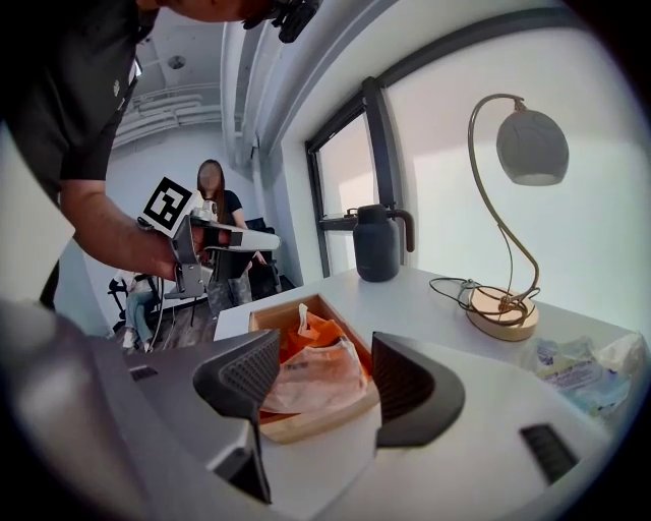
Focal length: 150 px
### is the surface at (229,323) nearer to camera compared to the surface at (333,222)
yes

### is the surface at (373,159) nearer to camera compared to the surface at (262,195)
yes

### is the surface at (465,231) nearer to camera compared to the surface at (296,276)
yes

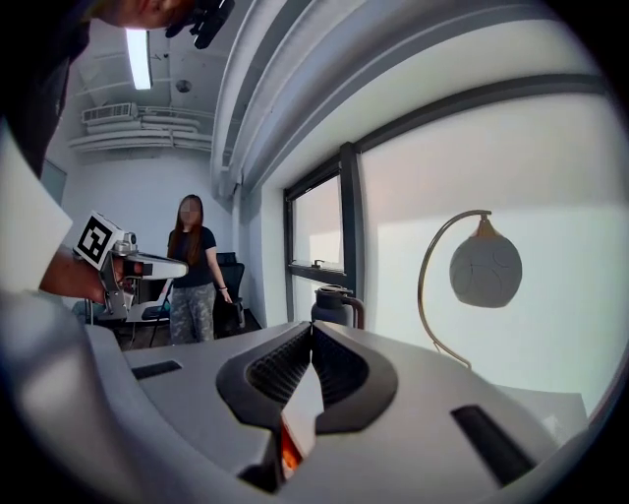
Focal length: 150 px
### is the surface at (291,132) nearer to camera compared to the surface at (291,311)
yes

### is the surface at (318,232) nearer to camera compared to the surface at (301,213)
yes

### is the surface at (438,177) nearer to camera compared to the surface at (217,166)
yes

